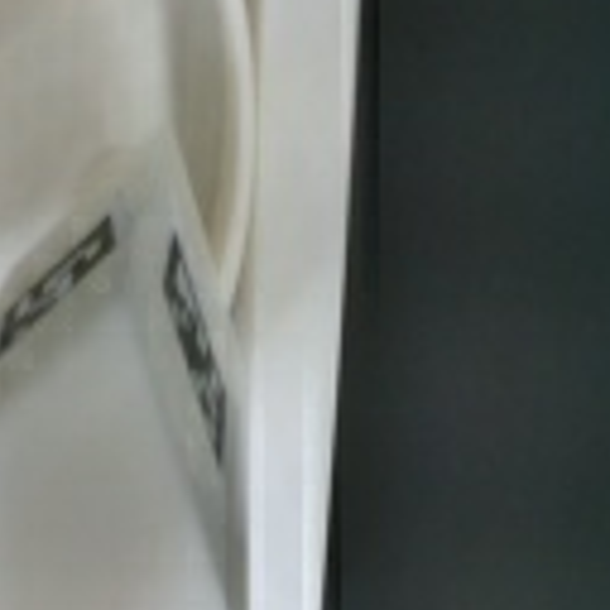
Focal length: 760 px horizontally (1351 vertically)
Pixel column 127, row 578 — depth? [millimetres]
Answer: Depth: 95 mm.
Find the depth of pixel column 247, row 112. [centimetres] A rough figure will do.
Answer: I'd say 16 cm.
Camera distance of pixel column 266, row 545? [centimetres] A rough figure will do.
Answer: Estimated at 18 cm.
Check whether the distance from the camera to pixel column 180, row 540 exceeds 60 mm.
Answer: Yes.
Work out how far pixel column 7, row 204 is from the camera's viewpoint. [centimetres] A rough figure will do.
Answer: Roughly 17 cm from the viewpoint.
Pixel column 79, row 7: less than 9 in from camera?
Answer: Yes.
